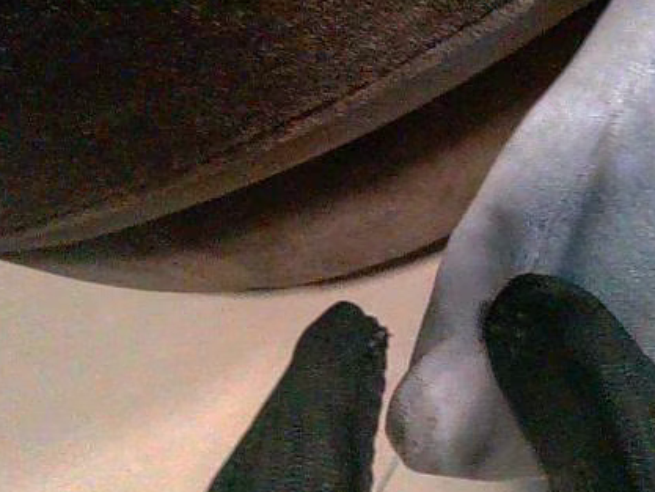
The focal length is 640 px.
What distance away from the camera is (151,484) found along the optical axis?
16.43 inches

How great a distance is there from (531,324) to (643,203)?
29mm

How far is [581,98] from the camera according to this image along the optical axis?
102mm

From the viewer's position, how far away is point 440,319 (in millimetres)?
106

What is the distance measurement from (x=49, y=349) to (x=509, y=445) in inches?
17.37

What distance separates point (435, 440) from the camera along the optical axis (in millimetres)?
103

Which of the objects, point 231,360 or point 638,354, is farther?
point 231,360

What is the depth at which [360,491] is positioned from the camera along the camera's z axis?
68 mm

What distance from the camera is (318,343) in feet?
0.296

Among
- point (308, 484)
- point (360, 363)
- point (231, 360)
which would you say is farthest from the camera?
point (231, 360)

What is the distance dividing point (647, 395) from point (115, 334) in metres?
0.432

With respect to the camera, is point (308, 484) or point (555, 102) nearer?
point (308, 484)

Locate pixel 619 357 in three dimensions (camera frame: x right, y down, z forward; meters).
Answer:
(0.035, 0.013, 0.071)

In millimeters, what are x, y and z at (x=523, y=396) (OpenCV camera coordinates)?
(28, 22, 88)

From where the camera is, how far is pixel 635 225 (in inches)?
3.80

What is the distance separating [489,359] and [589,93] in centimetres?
4.7

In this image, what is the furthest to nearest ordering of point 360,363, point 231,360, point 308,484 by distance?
point 231,360
point 360,363
point 308,484

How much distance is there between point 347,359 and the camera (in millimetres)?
86

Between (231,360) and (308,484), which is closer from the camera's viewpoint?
(308,484)

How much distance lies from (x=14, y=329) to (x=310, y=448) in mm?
485

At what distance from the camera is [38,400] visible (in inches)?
18.45

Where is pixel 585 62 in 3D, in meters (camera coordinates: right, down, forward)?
(0.044, -0.032, 0.105)

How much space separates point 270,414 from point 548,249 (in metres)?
0.053
